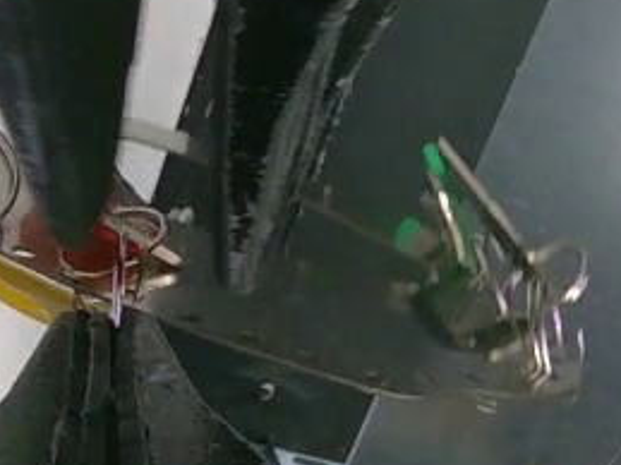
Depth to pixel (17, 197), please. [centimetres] Roughly 16.8 cm
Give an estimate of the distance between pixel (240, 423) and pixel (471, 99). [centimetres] Roughly 17.6 cm
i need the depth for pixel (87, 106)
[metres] Roughly 0.137 m
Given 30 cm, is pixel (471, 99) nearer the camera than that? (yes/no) No
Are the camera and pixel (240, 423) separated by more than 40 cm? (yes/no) Yes
